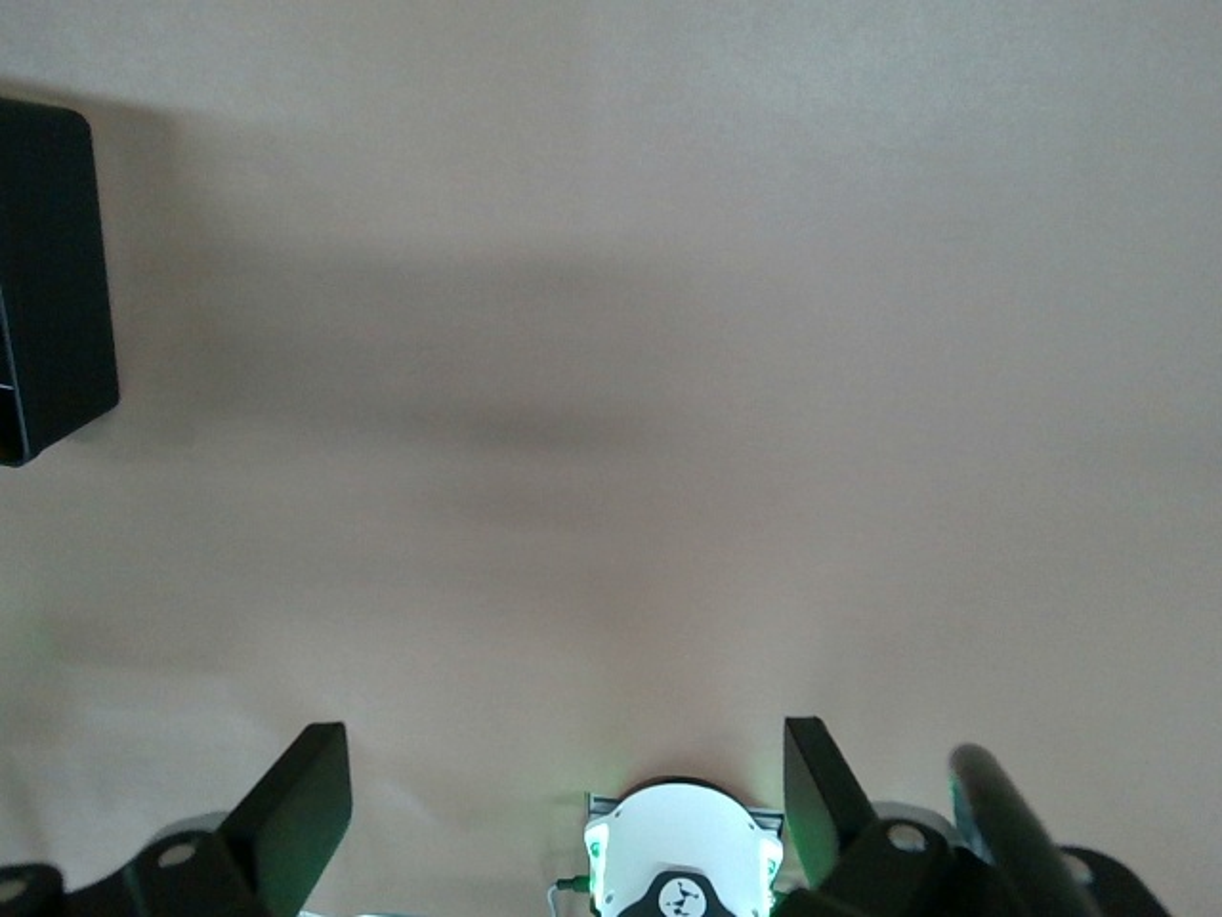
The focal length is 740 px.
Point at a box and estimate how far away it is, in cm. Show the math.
Location: (54, 266)
Edges: (60, 107), (60, 440)
Apparent size = 440 - 107 = 333 px
Real size ≈ 22.6 cm
Distance = focal length · real size / apparent size = 740 · 22.6 / 333 = 50.2 cm
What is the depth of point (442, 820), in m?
0.743
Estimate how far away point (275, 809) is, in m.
0.117
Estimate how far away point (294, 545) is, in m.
0.633
